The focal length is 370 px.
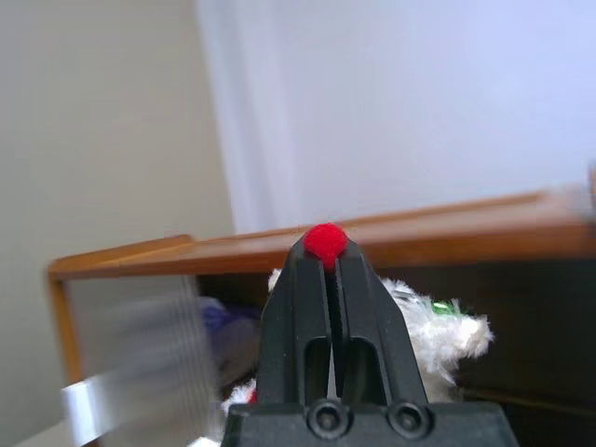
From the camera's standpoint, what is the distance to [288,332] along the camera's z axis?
71 mm

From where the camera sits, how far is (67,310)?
1.432 ft

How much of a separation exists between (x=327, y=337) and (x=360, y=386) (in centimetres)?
1.1

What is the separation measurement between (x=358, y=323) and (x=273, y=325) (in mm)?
17

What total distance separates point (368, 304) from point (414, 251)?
102 millimetres

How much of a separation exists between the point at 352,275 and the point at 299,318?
16 millimetres

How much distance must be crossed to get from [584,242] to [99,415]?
497mm

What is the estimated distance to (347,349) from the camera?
0.069m

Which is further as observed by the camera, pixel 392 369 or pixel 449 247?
pixel 449 247

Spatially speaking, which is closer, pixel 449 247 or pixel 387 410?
pixel 387 410

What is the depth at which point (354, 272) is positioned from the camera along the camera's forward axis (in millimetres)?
80

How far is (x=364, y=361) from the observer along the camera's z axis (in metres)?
0.068

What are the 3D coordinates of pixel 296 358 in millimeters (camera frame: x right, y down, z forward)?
(1, 24, 66)

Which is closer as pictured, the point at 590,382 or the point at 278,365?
the point at 278,365

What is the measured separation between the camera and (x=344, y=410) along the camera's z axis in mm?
57

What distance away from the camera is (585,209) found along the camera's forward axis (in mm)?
151

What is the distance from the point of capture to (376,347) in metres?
0.067

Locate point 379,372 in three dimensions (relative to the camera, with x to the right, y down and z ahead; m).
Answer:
(0.015, 0.027, 0.064)

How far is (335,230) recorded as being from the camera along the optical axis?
90mm

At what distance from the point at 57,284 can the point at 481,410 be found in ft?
1.620

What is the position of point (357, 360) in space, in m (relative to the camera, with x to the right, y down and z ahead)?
(0.012, 0.026, 0.069)
